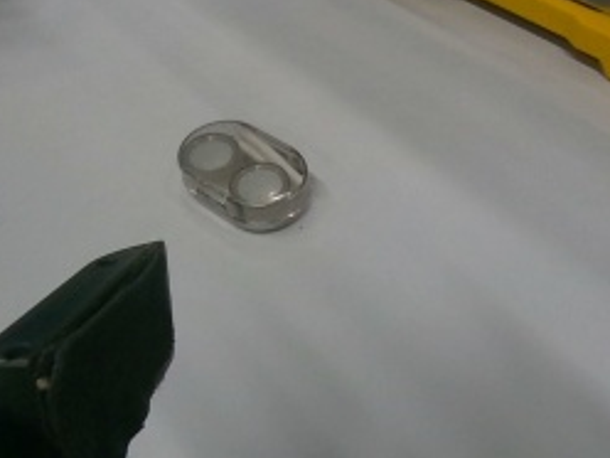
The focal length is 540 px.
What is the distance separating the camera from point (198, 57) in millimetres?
323

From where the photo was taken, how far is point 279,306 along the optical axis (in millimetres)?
215

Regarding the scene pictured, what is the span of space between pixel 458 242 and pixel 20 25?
30.8 centimetres

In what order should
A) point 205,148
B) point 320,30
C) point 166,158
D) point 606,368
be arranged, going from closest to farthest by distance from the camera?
1. point 606,368
2. point 205,148
3. point 166,158
4. point 320,30

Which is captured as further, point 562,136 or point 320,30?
point 320,30

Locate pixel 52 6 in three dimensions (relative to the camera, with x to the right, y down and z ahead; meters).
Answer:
(-0.166, -0.147, 0.369)

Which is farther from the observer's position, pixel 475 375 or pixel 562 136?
pixel 562 136

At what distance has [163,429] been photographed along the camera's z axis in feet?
0.62

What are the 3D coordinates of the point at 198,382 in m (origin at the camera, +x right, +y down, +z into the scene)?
(-0.039, 0.056, 0.197)

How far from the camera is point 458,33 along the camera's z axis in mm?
324

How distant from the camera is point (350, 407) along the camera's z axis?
0.613 ft

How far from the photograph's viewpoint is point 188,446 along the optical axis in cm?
18.3

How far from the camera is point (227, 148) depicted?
0.809 ft

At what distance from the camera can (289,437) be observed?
0.18 meters

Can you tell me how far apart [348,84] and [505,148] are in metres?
0.09

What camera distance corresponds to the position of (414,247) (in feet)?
0.75

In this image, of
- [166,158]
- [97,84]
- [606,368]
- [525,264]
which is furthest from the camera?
[97,84]

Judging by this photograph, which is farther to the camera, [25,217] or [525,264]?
[25,217]

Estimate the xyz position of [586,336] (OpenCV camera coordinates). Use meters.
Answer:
(0.108, 0.041, 0.196)

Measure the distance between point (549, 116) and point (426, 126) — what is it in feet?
0.22

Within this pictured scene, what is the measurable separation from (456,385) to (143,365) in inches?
5.44

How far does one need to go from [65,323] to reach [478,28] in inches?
12.67
